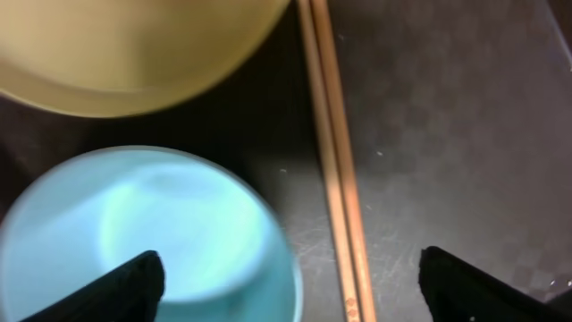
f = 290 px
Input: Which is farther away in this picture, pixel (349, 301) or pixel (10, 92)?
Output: I'd go with pixel (349, 301).
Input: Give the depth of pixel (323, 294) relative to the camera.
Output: The camera is 166 mm from pixel (323, 294).
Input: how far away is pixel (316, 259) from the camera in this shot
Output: About 163 mm from the camera.
